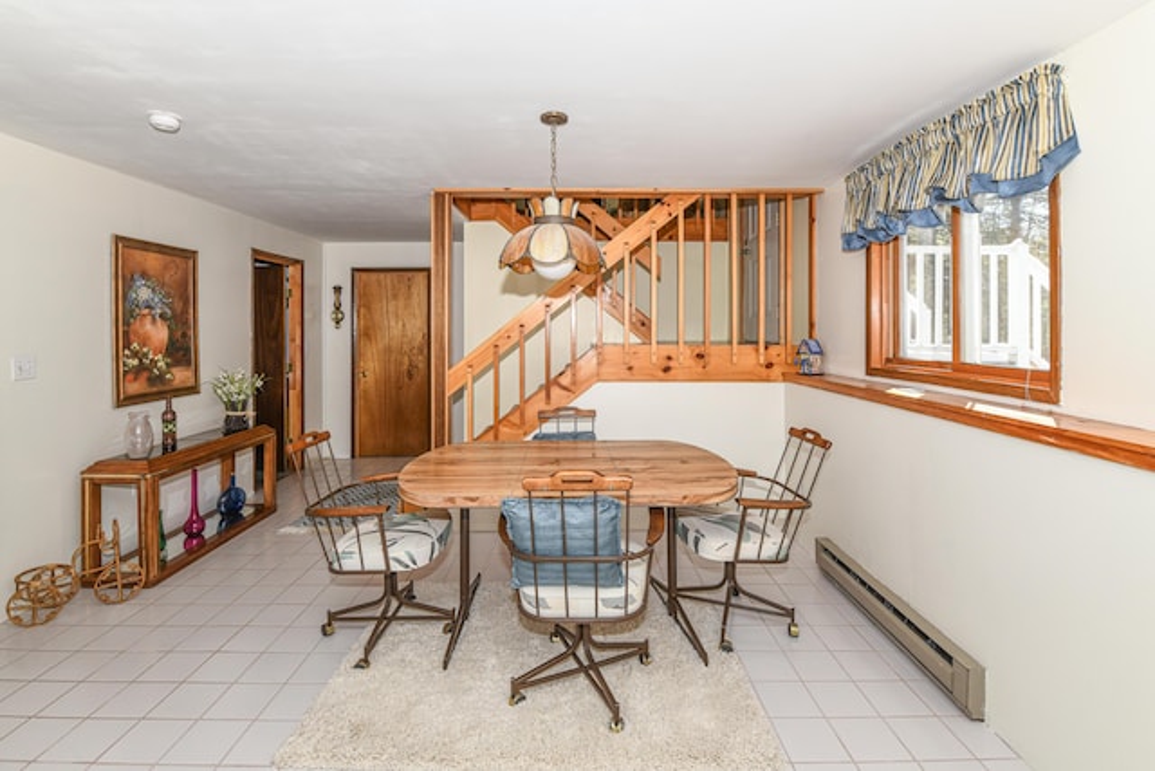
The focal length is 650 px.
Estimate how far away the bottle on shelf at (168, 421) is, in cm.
391.8
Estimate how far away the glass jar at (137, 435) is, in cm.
362.5
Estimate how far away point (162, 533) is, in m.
3.729
